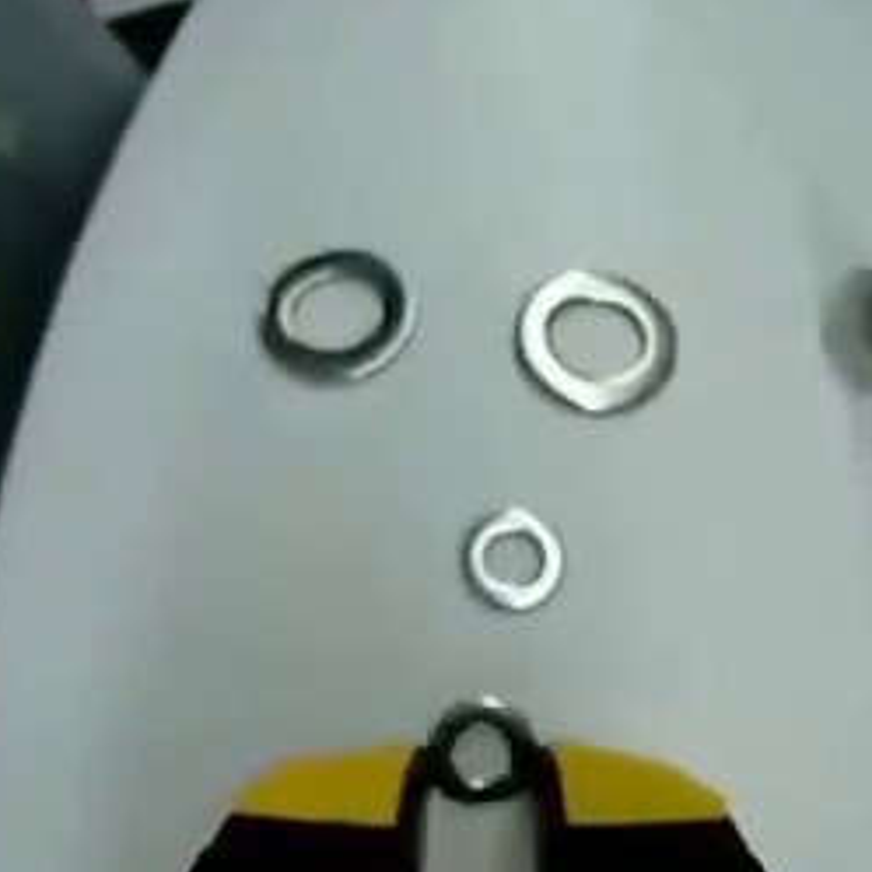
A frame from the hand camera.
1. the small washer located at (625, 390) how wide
3.5 cm.
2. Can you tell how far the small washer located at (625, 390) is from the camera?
15.7 cm.
